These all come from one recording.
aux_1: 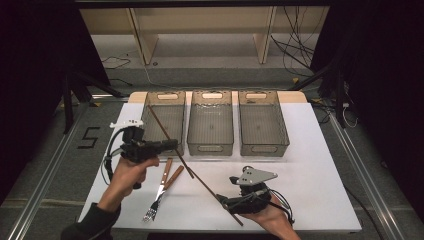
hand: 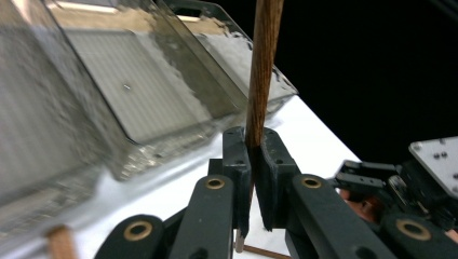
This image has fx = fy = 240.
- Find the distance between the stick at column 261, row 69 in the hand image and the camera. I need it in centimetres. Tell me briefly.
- Estimated at 7.5 cm.
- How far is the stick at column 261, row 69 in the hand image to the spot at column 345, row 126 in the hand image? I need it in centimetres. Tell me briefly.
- Around 117.2 cm.
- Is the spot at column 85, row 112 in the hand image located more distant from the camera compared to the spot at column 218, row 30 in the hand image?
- no
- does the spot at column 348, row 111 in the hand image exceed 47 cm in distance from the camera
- yes
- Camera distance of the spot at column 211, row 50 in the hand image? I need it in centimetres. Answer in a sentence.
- The depth is 52.4 cm.
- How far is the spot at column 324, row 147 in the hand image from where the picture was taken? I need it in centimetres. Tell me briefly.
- Around 51.7 cm.
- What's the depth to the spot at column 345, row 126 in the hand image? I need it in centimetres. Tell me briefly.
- Somewhere near 111.4 cm.
